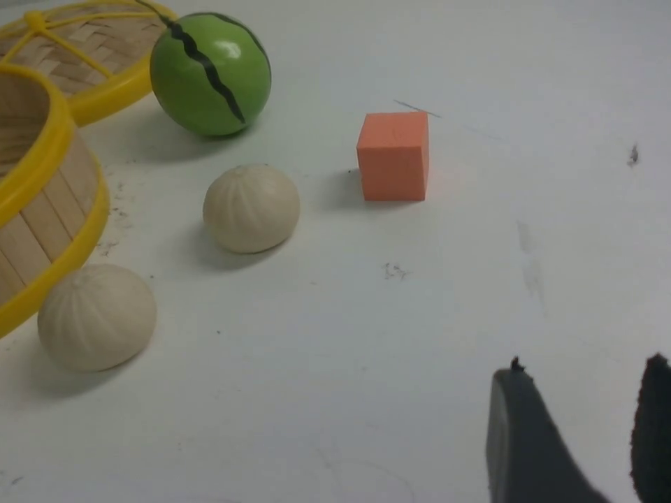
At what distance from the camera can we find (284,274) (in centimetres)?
32.2

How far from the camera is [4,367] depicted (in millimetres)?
308

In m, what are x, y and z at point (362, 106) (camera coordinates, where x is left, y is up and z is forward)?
(-0.018, 0.097, 0.428)

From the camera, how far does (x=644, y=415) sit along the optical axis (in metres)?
0.105

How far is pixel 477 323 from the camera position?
0.918 ft

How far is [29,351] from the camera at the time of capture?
313mm

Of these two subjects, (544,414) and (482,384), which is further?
(482,384)

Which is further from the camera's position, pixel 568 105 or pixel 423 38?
pixel 423 38

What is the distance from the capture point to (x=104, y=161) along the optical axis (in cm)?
43.4

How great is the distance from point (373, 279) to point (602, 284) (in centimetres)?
10.4

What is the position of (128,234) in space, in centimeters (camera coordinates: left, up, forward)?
(12.1, 1.0, 36.9)

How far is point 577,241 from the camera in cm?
30.6

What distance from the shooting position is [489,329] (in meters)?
0.277

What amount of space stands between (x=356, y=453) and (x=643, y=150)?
231 millimetres

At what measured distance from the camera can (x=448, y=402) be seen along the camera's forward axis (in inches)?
10.01

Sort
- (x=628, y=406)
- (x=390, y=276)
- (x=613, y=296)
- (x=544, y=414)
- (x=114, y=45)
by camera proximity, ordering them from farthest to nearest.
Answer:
(x=114, y=45) > (x=390, y=276) > (x=613, y=296) > (x=628, y=406) > (x=544, y=414)

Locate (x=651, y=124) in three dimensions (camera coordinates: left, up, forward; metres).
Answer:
(-0.178, 0.072, 0.362)

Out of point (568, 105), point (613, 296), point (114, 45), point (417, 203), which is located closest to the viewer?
point (613, 296)

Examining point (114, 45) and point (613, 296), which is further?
point (114, 45)

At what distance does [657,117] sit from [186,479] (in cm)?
31.6

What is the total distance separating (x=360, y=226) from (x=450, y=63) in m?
0.174

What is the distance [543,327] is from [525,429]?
0.628 ft

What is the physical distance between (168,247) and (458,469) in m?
0.202
